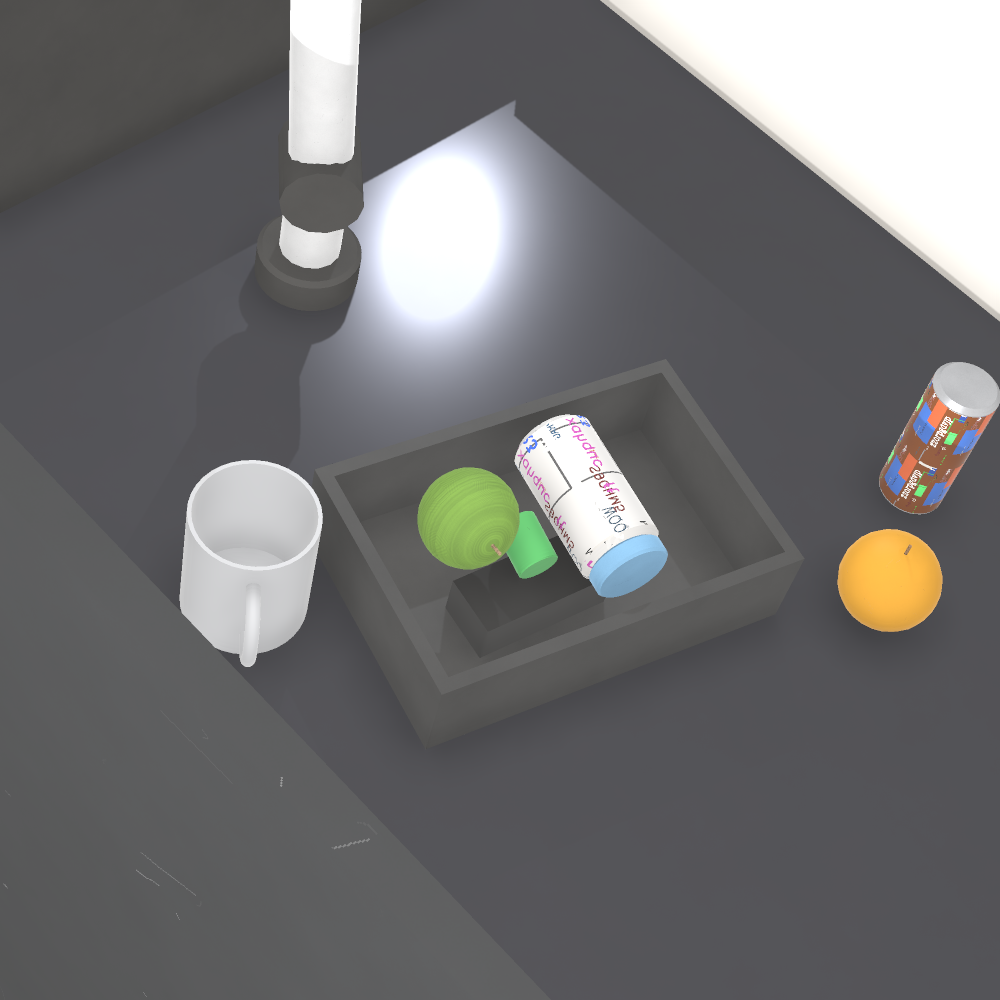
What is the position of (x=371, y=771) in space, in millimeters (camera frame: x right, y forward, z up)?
(-88, 1374, -187)

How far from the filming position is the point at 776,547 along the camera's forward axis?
1.462 meters

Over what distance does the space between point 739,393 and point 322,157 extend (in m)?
0.397

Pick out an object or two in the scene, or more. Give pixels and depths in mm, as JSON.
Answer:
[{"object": "can", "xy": [939, 437], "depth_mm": 1515}, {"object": "mug", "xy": [255, 534], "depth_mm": 1445}]

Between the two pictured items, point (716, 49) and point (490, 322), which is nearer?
point (490, 322)

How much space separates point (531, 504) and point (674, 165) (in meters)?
0.417

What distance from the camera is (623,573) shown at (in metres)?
1.414

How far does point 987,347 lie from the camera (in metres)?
1.718

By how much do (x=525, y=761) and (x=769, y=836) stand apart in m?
0.179

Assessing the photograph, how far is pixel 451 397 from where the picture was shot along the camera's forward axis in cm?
158.2

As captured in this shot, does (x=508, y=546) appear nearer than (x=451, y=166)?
Yes

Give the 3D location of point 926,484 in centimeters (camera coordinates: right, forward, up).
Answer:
(33.2, 155.7, 1.2)

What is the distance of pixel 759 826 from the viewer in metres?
1.401

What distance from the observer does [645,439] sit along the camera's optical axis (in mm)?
1587

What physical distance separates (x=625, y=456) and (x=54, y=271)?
0.476 meters

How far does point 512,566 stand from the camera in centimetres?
144.8

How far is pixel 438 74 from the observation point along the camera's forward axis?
5.906 ft

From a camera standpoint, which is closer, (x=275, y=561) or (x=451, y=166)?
(x=275, y=561)
